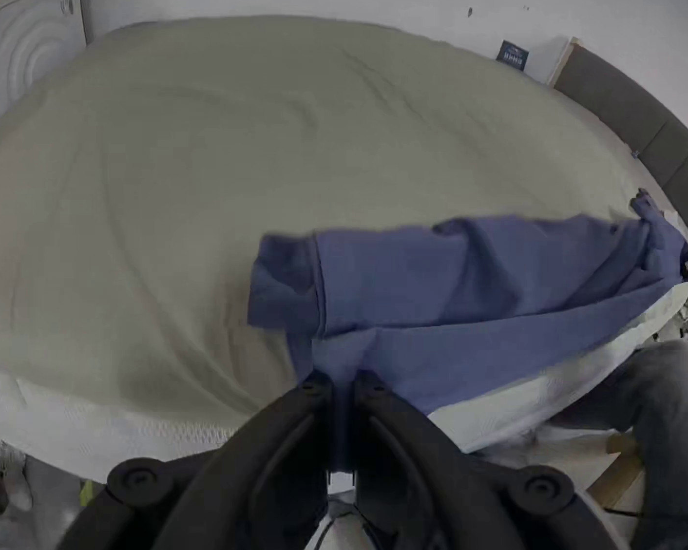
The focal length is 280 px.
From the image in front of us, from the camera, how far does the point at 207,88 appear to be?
0.255 meters

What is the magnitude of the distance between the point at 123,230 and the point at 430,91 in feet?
1.390

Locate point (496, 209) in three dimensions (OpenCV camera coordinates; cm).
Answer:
(13.8, -5.8, 22.1)

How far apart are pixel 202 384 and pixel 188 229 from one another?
0.099m

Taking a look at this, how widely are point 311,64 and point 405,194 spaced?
289 millimetres

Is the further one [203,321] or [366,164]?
[366,164]

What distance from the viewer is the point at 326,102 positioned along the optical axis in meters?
0.265

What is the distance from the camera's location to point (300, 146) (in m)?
0.217

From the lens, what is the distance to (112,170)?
174 mm

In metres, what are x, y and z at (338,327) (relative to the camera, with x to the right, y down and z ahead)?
(-0.002, 0.024, 0.124)

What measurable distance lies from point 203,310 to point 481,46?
1.437 metres

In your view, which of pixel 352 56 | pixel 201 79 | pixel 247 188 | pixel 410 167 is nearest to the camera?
pixel 247 188

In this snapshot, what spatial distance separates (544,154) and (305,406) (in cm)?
46.5

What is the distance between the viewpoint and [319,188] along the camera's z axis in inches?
7.77

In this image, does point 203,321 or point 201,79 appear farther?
point 201,79

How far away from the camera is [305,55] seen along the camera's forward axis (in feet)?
1.151

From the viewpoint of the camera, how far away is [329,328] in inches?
4.85

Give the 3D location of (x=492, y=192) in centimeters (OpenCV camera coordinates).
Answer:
(14.3, -7.7, 23.3)

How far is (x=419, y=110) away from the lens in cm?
29.5

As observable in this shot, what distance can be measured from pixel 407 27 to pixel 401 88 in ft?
2.873

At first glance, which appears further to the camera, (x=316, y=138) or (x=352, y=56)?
(x=352, y=56)

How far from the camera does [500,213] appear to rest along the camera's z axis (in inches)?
8.60

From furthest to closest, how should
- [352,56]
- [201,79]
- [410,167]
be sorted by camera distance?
[352,56], [201,79], [410,167]
